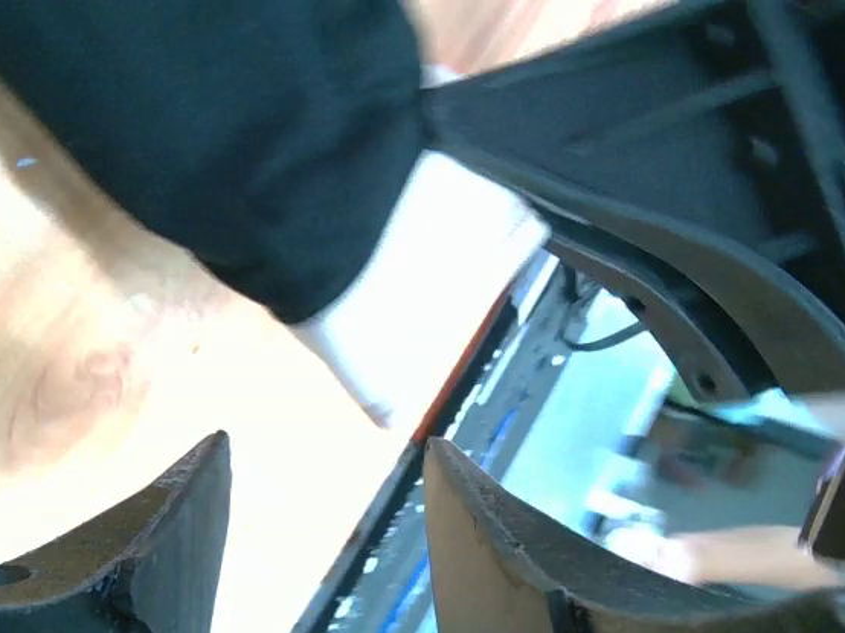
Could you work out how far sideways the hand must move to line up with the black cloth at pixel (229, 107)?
Left 1.7 centimeters.
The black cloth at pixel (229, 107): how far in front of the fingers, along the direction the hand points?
About 3.1 centimeters.
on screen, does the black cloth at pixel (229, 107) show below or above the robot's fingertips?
Above.
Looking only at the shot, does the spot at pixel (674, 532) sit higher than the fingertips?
No.
